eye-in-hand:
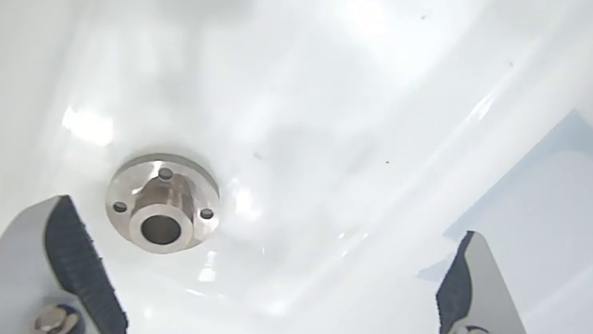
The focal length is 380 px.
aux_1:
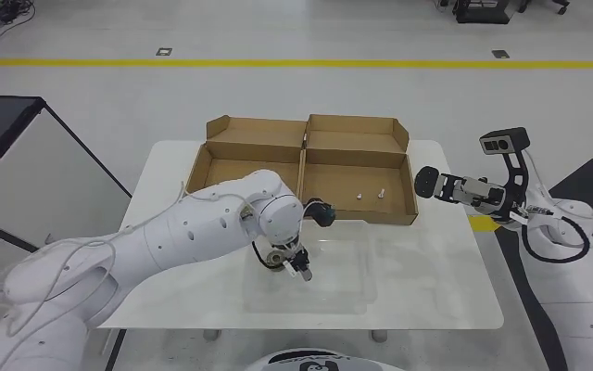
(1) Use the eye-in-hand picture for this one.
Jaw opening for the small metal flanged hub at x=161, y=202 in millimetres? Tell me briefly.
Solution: 55 mm wide.
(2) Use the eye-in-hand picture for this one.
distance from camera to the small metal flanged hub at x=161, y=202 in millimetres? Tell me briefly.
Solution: Depth: 170 mm.
